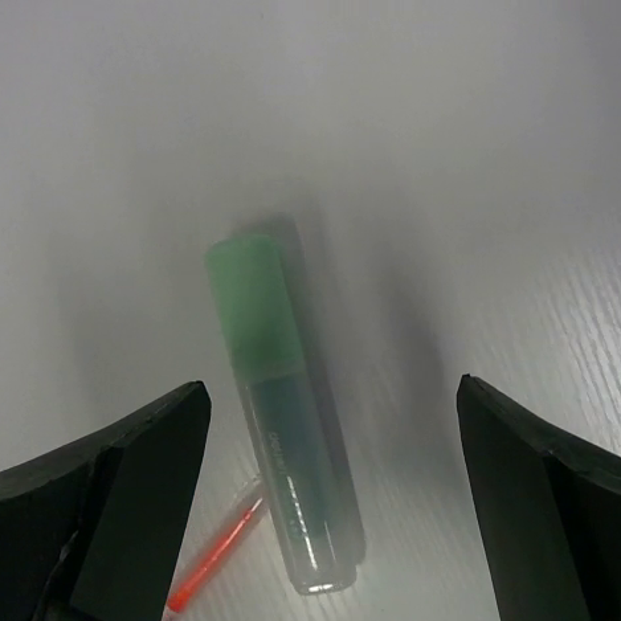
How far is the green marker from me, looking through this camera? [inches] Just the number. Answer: 6.5
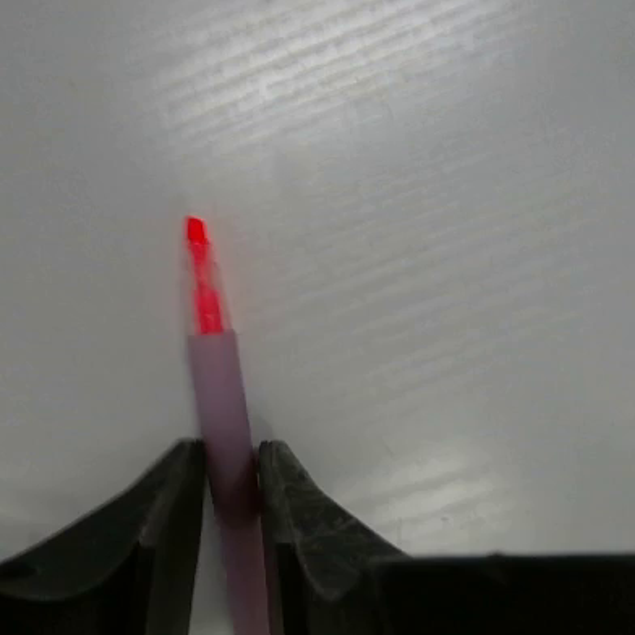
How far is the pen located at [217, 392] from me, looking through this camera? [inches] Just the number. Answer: 5.7
